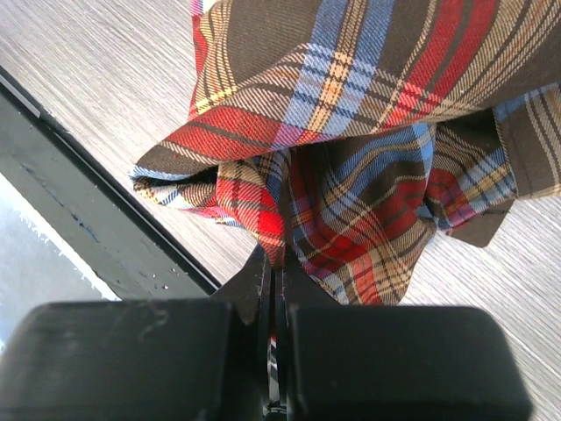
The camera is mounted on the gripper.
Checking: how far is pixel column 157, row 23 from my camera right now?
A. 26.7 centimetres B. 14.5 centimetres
A
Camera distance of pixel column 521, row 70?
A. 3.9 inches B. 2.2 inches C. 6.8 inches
A
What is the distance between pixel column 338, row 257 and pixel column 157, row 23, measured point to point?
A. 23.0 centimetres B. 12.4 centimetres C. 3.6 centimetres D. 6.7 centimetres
A
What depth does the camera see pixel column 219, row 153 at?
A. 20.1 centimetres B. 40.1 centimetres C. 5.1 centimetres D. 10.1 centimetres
D
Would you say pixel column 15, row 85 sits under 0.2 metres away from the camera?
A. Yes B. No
B
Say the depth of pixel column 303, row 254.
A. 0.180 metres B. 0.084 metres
A
